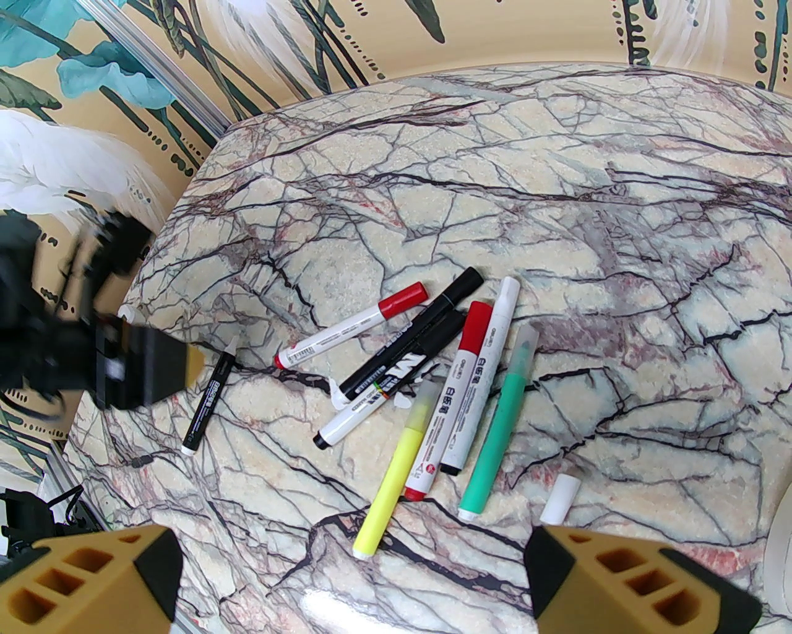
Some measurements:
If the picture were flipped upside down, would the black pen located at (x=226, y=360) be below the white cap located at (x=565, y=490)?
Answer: yes
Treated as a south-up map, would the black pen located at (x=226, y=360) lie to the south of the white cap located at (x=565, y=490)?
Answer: yes
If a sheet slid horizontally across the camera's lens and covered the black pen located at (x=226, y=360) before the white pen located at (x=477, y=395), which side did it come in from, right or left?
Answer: left
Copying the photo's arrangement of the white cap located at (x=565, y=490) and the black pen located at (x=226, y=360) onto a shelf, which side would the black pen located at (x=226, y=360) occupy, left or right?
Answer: left
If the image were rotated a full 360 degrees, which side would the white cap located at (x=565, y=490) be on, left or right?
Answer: right
